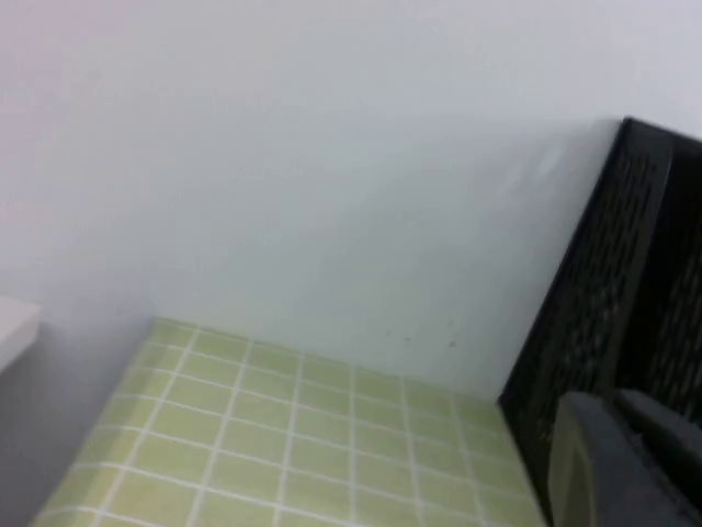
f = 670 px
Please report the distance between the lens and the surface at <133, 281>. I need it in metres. about 0.592 m
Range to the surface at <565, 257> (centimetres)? about 59.3 cm
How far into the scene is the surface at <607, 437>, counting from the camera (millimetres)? about 95 mm
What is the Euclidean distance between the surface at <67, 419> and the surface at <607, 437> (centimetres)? about 63.7 cm
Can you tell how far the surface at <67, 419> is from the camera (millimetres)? about 640 mm
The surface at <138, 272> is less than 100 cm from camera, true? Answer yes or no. yes
